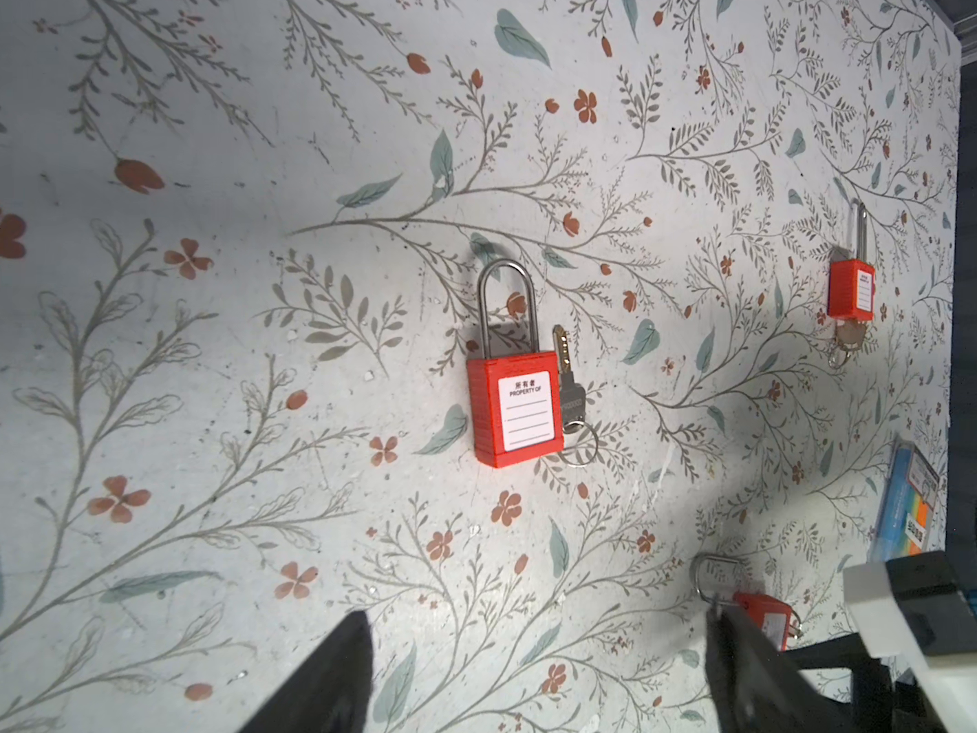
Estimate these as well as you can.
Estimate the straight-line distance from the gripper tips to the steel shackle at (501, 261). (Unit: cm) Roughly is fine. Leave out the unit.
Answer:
15
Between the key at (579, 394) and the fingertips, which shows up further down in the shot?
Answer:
the fingertips
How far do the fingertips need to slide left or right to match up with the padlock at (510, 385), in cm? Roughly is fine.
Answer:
left by 1
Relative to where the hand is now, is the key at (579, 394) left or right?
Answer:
right
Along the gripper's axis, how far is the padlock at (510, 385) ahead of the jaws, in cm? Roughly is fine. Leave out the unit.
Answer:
12
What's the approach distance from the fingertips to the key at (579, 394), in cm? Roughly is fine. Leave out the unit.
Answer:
16
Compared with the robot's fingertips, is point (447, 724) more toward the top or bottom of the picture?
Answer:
bottom
